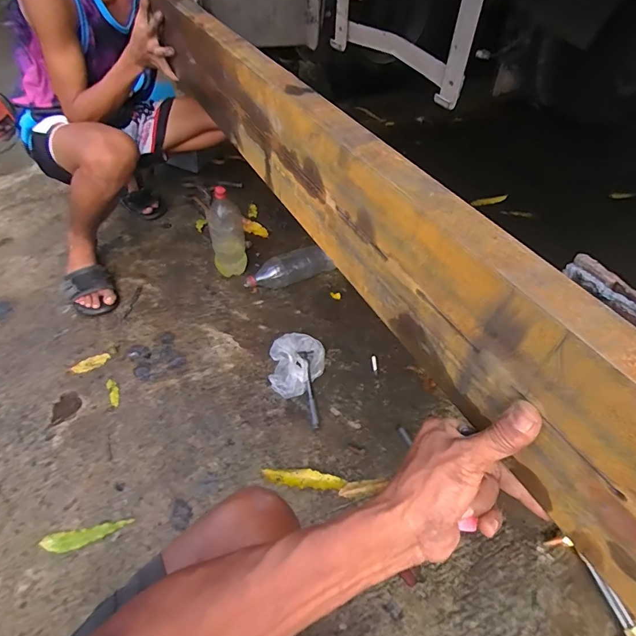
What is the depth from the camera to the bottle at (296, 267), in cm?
124.5
